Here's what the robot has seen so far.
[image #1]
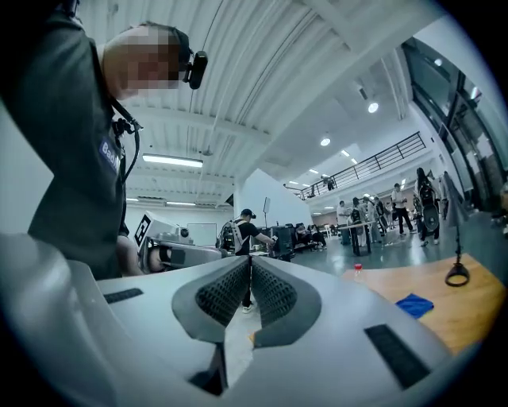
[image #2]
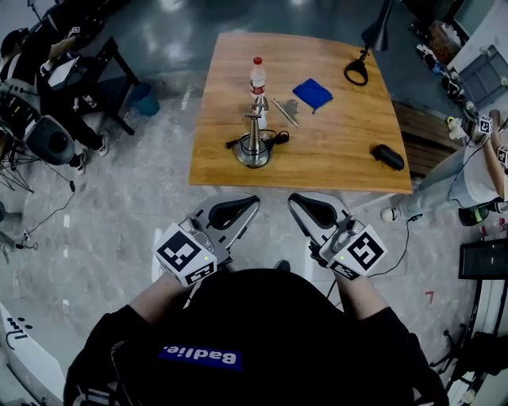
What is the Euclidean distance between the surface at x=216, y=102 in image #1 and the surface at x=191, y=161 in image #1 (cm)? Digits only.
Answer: 115
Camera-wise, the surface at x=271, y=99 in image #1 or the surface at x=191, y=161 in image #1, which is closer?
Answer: surface at x=271, y=99 in image #1
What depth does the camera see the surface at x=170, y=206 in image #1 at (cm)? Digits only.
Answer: 426
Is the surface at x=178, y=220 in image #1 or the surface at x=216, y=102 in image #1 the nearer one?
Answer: surface at x=216, y=102 in image #1
